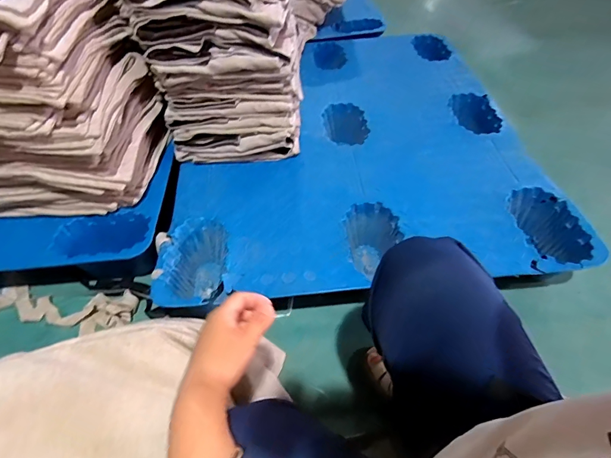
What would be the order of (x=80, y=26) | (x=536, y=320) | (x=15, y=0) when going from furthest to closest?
(x=536, y=320) → (x=80, y=26) → (x=15, y=0)

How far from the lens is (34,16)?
68.0 centimetres

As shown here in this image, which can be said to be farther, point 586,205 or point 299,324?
point 586,205

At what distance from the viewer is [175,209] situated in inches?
38.28

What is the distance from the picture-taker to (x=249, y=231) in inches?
35.85

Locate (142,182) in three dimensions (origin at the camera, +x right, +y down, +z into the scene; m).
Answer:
(-0.418, -0.118, 0.972)

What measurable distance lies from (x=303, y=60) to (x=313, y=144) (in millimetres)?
453

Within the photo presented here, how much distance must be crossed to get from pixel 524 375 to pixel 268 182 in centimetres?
75.5

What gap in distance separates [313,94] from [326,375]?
0.894 meters

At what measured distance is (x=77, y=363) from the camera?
24.66 inches

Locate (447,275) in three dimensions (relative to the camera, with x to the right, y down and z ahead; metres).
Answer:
(0.177, 0.059, 0.469)

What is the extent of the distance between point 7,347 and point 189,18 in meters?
0.859

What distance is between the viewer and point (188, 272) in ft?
3.066

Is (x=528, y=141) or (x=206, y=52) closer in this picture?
(x=206, y=52)

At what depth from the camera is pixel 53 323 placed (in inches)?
35.83

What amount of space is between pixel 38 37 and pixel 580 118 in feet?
6.153

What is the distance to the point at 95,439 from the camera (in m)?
0.539

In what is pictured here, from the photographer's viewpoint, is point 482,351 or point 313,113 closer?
point 482,351

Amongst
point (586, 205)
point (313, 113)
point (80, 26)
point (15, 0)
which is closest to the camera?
point (15, 0)

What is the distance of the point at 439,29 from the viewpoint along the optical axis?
2.213 metres

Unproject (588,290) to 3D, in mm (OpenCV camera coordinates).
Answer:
(670, 146, 880)

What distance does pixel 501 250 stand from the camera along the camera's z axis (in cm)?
83.2

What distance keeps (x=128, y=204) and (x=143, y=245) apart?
5.47 inches
